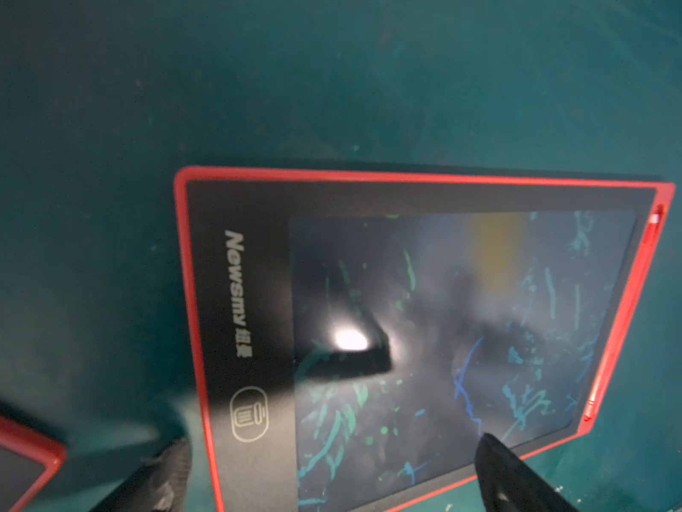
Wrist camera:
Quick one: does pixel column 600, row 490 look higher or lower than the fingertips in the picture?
Lower
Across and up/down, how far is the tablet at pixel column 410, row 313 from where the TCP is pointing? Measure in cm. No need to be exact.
3 to the right; 2 up
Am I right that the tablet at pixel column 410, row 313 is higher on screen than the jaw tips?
Yes
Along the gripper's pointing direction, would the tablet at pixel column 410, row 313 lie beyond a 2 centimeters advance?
Yes
